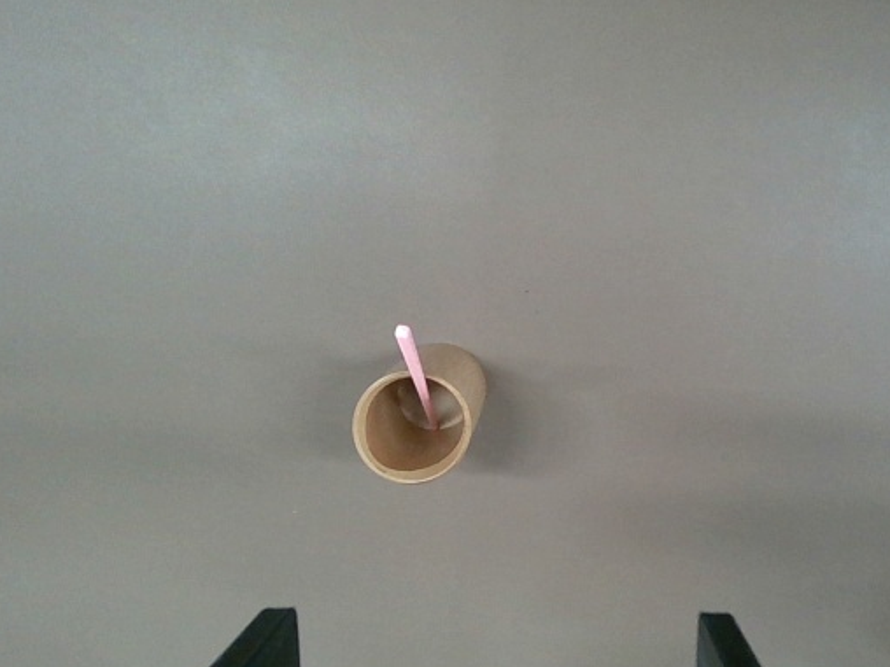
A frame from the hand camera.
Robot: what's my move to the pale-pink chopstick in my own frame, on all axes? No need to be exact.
The move is 0.07 m left, 0.06 m up and 0.21 m forward.
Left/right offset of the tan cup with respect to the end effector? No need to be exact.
Just about 0.10 m left.
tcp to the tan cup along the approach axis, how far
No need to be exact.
The tan cup: 0.35 m.
